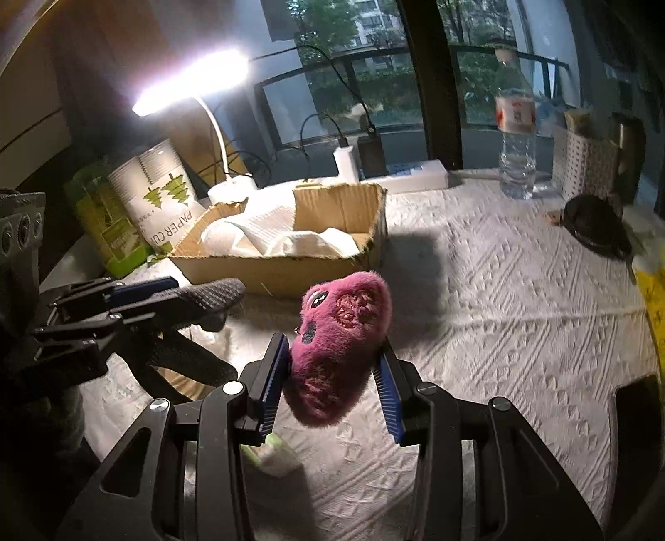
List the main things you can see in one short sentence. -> There is a gripper holding a plush toy, a cardboard box, a lit lamp, a pack of paper cups, a plastic bottle and a white basket on a cloth-covered table.
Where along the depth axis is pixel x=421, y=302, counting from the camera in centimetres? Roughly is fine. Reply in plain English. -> 22 cm or so.
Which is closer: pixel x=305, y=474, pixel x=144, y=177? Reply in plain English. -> Pixel x=305, y=474 is closer to the camera.
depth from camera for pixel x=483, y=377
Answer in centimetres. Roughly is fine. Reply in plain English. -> Somewhere near 15 cm.
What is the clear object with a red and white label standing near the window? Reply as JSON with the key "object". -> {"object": "plastic bottle"}
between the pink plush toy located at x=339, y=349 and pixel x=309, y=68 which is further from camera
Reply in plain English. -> It's pixel x=309, y=68.
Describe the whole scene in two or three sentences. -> A black two-jawed gripper holds a fuzzy pink toy above a table covered with a pale patterned cloth. Behind it are an open cardboard box with white cloth or paper inside, a glowing lamp and various household items. Greenery and a railing can be seen through the windows at the back.
